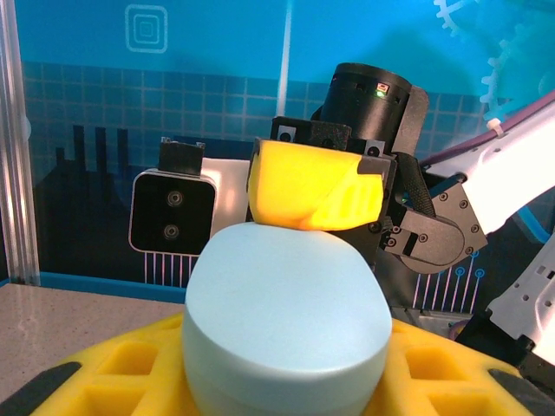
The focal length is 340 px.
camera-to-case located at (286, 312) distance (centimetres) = 5.8
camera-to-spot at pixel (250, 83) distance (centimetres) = 58.9
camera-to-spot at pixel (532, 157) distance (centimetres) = 24.7
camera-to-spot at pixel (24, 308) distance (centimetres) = 55.6
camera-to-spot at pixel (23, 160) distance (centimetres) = 63.8
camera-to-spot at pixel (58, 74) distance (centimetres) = 60.9
